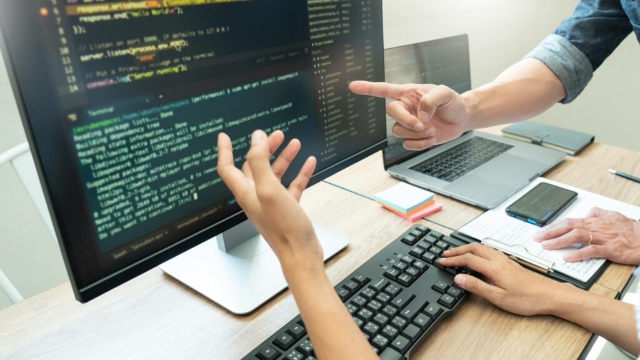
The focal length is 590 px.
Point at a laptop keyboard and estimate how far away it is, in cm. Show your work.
Pixel: (462, 158)
Endpoints: (414, 170), (512, 145)
Apparent size = sqrt((512 - 414)**2 + (170 - 145)**2) = 101 px
Actual size ~ 20.0 cm
Distance = focal length * actual size / apparent size = 590 * 20.0 / 101 = 116.8 cm
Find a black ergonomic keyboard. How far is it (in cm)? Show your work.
Pixel: (385, 300)
Endpoints: (245, 359), (464, 244)
Apparent size = sqrt((464 - 245)**2 + (359 - 244)**2) = 247 px
Actual size ~ 31.8 cm
Distance = focal length * actual size / apparent size = 590 * 31.8 / 247 = 76.0 cm
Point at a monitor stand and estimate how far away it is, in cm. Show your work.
Pixel: (239, 266)
Endpoints: (162, 270), (345, 246)
Apparent size = sqrt((345 - 162)**2 + (270 - 246)**2) = 185 px
Actual size ~ 26.2 cm
Distance = focal length * actual size / apparent size = 590 * 26.2 / 185 = 83.6 cm
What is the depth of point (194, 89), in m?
0.694
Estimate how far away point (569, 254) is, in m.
0.858
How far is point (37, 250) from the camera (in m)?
1.294
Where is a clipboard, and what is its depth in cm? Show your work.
Pixel: (533, 260)
Endpoints: (451, 234), (594, 282)
Apparent size = sqrt((594 - 451)**2 + (282 - 234)**2) = 151 px
Actual size ~ 21.3 cm
Distance = focal length * actual size / apparent size = 590 * 21.3 / 151 = 83.2 cm
